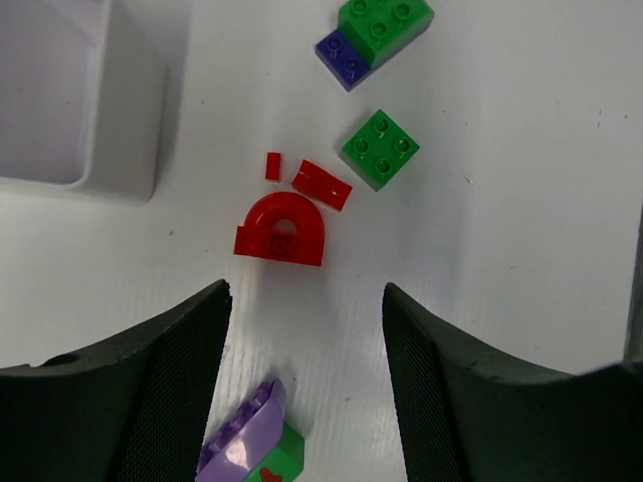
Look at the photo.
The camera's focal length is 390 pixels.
Prompt: Let me know the depth of pixel x=392, y=240. Give it in millimetres.
Response: 234

Prompt: Relative to the camera, is pixel x=424, y=209 farther off than pixel x=90, y=426? Return a boolean.
Response: true

Prompt: Give me the range from the camera to pixel x=600, y=51. Give it in millimetres.
Response: 239

Prompt: need distance pixel x=599, y=225 to pixel x=600, y=51
Give it in millimetres.
Response: 107

Prompt: Pixel x=392, y=240 is how far from pixel x=515, y=198 (millimetres)?
Response: 80

